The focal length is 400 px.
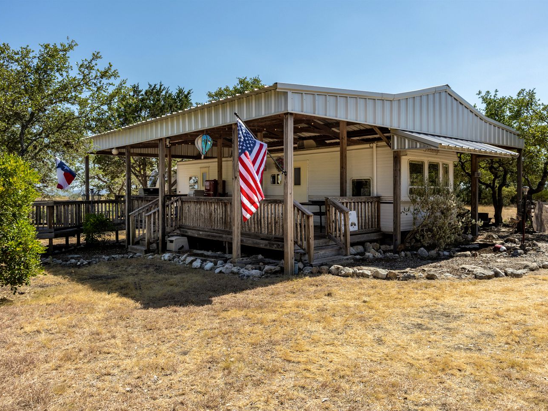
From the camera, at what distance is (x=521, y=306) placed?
5.55m

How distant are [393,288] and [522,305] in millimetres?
1922

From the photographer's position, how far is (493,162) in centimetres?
1693

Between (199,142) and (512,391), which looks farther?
(199,142)

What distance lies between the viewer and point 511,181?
18.7 metres

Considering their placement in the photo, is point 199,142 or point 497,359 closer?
point 497,359

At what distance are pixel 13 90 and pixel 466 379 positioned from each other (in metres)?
13.7

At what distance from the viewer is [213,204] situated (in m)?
11.1

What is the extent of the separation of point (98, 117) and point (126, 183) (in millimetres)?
5168

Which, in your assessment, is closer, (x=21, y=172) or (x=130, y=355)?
(x=130, y=355)

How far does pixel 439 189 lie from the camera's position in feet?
33.9

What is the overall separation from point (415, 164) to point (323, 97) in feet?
14.5

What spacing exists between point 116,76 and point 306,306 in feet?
43.8

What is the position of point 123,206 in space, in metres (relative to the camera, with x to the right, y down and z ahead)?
(-5.66, 0.04, 15.38)

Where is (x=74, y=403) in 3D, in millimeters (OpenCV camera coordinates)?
(-1588, 1573, 3262)

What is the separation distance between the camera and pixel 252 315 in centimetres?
553

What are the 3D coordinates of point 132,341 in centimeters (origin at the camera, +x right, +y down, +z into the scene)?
(-161, 155, 465)

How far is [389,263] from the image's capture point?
9081 mm

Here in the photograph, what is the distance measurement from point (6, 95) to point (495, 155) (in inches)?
555

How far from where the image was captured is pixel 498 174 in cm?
1741

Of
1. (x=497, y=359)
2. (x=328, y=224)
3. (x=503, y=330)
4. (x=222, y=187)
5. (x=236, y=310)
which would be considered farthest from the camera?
(x=222, y=187)

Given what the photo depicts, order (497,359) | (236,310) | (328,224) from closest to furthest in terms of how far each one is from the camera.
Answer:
(497,359) → (236,310) → (328,224)

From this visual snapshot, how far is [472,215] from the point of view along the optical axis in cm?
1351
